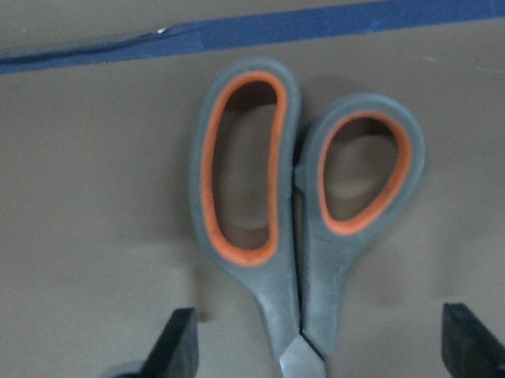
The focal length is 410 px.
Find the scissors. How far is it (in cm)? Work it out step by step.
Pixel: (300, 324)
Edges: (189, 167), (362, 249)
Apparent size = sqrt((362 - 189)^2 + (249 - 167)^2) = 191 px
Physical size: about 6.7 cm
Depth = focal length * physical size / apparent size = 410 * 6.7 / 191 = 14.4 cm
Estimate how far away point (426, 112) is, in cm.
14.7
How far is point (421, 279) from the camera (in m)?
0.16
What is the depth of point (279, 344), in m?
0.15
